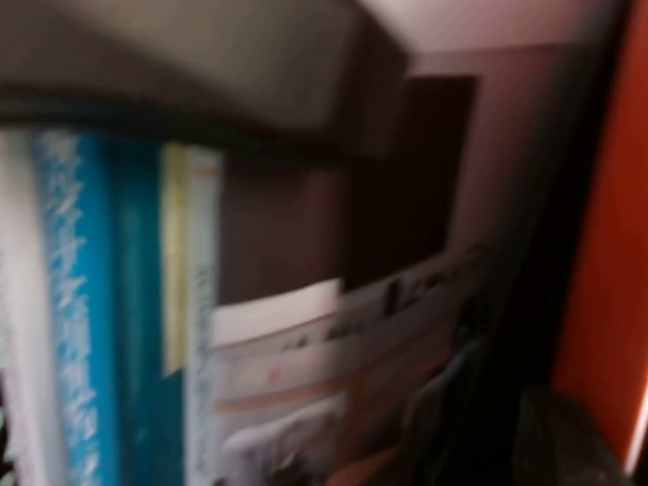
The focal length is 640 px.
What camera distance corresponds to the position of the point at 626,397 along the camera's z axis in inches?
3.76

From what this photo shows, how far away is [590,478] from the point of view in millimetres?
81

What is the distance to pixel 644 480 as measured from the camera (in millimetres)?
95

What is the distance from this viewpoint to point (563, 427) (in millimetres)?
94

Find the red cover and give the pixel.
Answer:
(614,201)

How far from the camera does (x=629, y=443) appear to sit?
0.322 ft

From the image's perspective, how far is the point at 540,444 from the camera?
0.311 feet

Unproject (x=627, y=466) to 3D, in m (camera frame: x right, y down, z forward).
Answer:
(0.044, 0.033, 0.094)

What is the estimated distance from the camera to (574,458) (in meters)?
0.086

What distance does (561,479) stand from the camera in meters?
0.081
